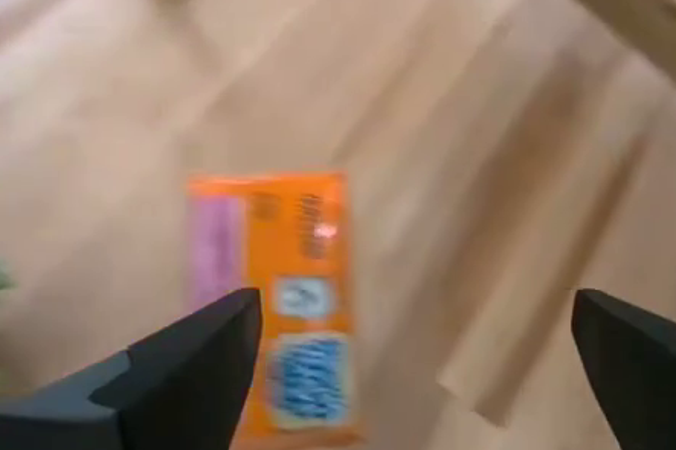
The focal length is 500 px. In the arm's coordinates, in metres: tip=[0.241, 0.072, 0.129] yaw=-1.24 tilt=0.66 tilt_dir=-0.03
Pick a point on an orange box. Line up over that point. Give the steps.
Orange box: at (275, 307)
Going straight down, the gripper lands at: (324, 341)
Offset right in the picture ~ -0.032 m
Offset up in the picture ~ 0.003 m
Picture right, in the arm's axes = (cos(yaw), sin(yaw)) = (cos(-1.24), sin(-1.24)) = (0.325, -0.946)
Picture up, in the arm's axes = (-sin(yaw), cos(yaw)) = (0.946, 0.325)
Move = offset right * picture right + offset up * picture up = -0.032 * (0.325, -0.946) + 0.003 * (0.946, 0.325) = (-0.008, 0.031) m
Target = tip + move = (0.241, 0.072) + (-0.008, 0.031) = (0.233, 0.103) m
Length of the move = sqrt((-0.008)**2 + 0.031**2) = 0.032 m
Lined up before moving (within 0.02 m)? 0.032 >= 0.02, so no
